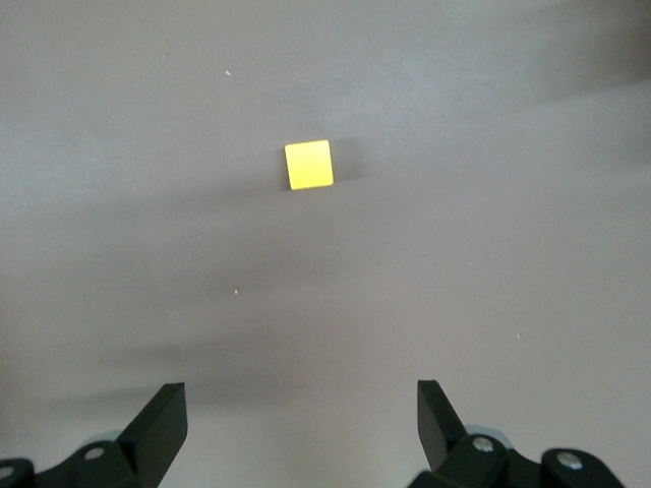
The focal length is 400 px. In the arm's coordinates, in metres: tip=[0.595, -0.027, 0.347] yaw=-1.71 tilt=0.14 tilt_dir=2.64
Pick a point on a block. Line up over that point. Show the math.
Block: pixel (308, 165)
Where the gripper would land: (330, 225)
Gap right in the picture ≈ -0.022 m
Gap up in the picture ≈ 0.078 m
Picture right, in the arm's axes = (cos(yaw), sin(yaw)) = (cos(-1.71), sin(-1.71)) = (-0.139, -0.990)
Picture up, in the arm's axes = (-sin(yaw), cos(yaw)) = (0.990, -0.139)
Move = gap right × picture right + gap up × picture up = -0.022 × (-0.139, -0.990) + 0.078 × (0.990, -0.139) = (0.080, 0.011) m
New position = tip + move = (0.595, -0.027) + (0.080, 0.011) = (0.675, -0.016) m
Distance to move = √(0.080² + 0.011²) = 0.081 m
Lined up before moving (within 0.02 m)? 0.081 ≥ 0.02, so no
